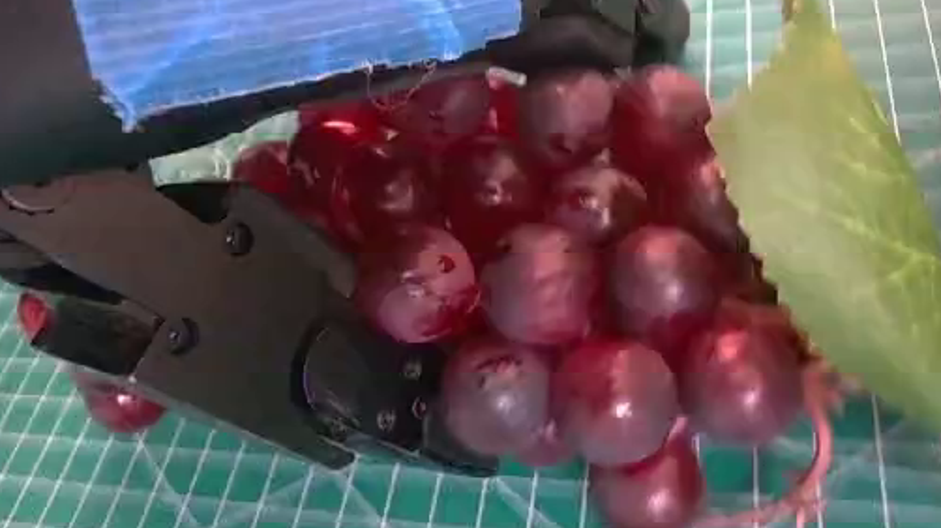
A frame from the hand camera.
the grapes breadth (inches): 0.6
